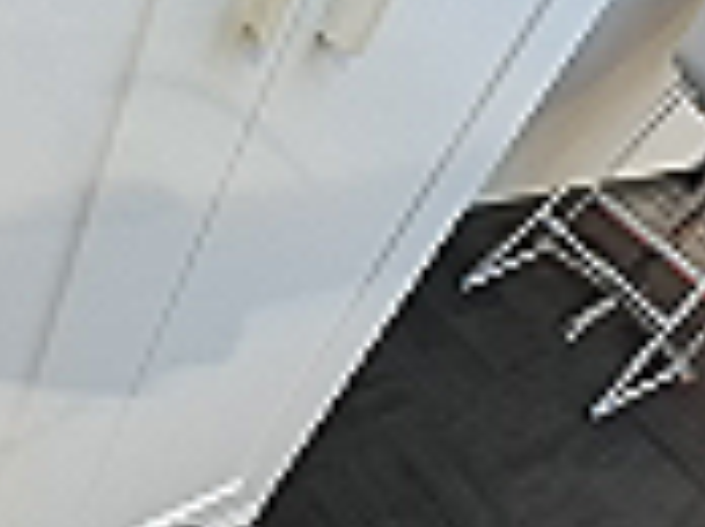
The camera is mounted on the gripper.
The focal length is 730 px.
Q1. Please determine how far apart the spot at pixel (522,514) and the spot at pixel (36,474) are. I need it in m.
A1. 1.116 m.

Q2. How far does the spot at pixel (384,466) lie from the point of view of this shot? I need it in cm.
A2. 147.3 cm.

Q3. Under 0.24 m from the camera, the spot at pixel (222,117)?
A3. No.

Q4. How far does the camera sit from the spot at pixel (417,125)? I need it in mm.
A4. 671 mm.

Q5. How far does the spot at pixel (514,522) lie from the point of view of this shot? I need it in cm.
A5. 150.6 cm.

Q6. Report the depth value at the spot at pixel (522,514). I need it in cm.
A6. 153.0 cm.

